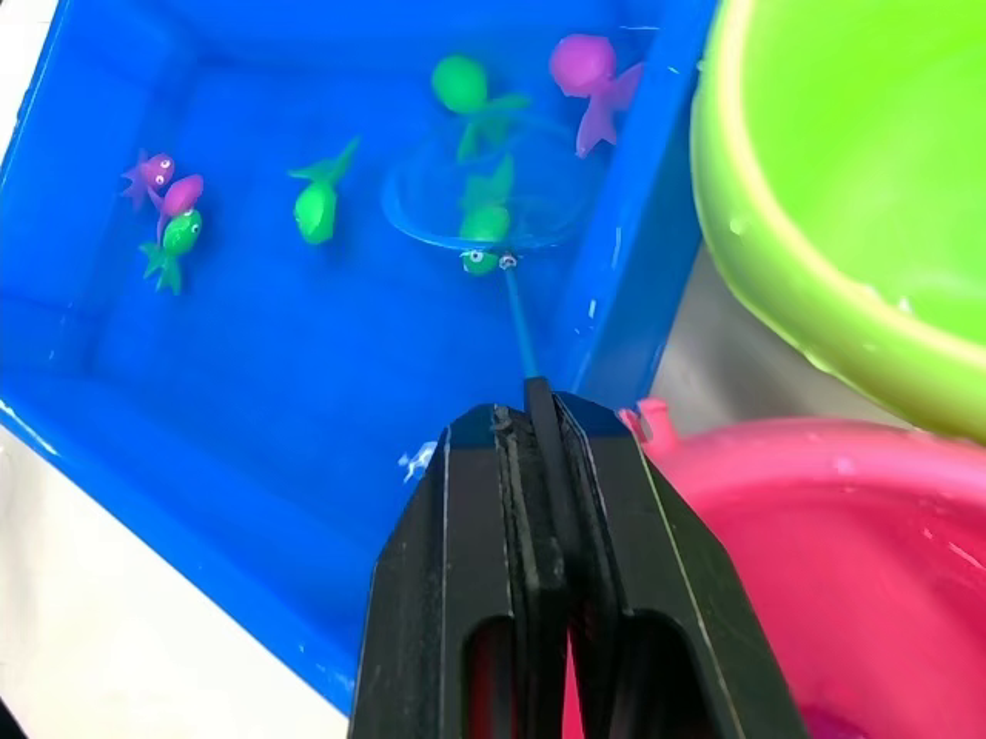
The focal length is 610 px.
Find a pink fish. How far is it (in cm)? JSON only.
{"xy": [151, 173], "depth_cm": 29.2}
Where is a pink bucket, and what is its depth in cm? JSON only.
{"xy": [871, 608], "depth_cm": 14.2}
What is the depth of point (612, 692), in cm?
6.0
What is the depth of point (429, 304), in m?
0.213
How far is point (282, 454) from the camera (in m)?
0.227
